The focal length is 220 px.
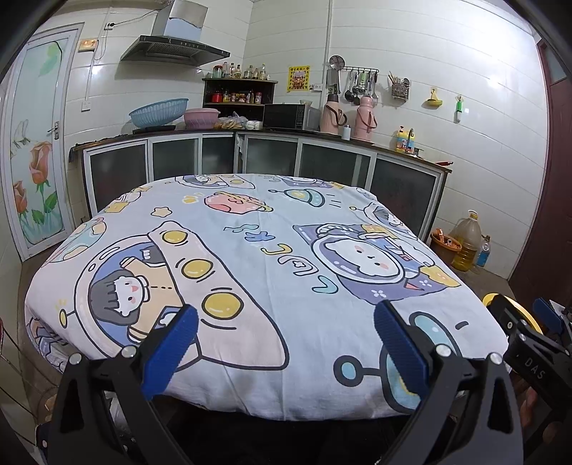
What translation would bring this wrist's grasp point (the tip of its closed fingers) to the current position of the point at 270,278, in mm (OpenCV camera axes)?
(-22, 12, 160)

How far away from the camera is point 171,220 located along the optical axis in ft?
1.33

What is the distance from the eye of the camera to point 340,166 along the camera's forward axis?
147.1 cm

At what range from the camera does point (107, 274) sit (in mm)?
236

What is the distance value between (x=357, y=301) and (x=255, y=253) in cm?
17.1

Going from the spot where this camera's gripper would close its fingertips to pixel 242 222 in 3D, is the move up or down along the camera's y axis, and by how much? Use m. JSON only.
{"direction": "up", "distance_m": 0.078}

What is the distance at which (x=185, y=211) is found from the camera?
1.502ft

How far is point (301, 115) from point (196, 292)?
1.87 metres

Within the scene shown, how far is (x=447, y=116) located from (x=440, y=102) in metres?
0.13

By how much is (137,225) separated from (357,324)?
16.69 inches

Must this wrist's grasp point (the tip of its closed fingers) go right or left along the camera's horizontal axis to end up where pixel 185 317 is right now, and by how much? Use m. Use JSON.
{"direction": "left", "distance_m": 0.050}

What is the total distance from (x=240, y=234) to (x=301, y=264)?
132 mm

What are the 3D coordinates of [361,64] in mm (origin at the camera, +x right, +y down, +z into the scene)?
(708, -1676, 1456)

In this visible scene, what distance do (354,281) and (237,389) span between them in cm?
22.0

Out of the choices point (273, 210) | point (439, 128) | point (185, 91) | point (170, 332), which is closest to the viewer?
point (170, 332)

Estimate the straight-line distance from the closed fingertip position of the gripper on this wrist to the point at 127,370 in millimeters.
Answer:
97

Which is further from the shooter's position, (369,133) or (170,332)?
(369,133)

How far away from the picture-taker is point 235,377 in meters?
0.17

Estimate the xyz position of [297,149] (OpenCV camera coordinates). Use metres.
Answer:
(0.083, -0.719, 1.579)

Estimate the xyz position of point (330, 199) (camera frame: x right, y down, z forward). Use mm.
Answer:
(137, -139, 670)

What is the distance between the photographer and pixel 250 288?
0.27m

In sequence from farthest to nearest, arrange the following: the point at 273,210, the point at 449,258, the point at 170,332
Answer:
the point at 449,258 → the point at 273,210 → the point at 170,332

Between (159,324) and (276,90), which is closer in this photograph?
(159,324)

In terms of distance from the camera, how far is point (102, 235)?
0.31 meters

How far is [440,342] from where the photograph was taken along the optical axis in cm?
20.2

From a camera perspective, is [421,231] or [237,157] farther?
[237,157]

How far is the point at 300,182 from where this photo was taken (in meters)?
0.80
